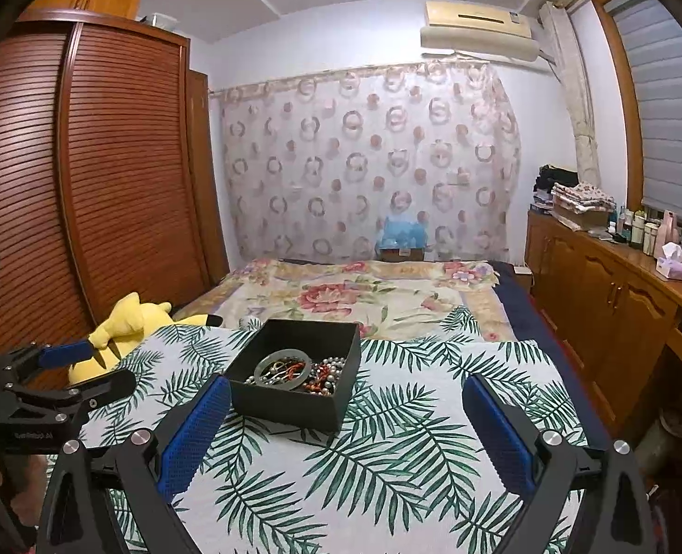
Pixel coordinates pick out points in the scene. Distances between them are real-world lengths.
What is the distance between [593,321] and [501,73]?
1793 millimetres

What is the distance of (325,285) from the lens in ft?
4.419

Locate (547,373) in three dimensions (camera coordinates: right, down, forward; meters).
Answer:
(0.267, 0.120, 0.285)

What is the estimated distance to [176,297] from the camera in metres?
1.199

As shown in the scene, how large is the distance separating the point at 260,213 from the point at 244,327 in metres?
1.620

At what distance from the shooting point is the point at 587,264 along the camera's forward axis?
1068 mm

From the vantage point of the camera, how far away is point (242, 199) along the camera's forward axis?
2.254m

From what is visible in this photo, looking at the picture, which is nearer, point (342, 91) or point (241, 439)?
point (241, 439)

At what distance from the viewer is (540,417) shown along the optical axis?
0.228 metres

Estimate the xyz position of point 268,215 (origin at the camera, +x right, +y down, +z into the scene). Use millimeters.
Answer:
(-589, -506, 2261)

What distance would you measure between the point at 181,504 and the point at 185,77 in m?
1.686

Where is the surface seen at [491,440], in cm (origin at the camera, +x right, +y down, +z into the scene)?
(5.1, 5.4, 7.6)

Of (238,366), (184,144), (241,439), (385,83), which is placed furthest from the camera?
(385,83)

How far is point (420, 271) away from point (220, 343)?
1.119 m

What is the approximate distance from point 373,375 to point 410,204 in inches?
73.88

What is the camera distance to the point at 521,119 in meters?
1.567

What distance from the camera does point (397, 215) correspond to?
81.91 inches

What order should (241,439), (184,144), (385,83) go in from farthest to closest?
(385,83) > (184,144) > (241,439)

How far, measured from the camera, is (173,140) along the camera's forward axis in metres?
1.102

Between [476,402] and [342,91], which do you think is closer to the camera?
[476,402]

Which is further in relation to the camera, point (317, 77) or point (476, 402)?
point (317, 77)

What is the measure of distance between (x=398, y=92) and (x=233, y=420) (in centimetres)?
215.2

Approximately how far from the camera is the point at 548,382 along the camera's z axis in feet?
0.886
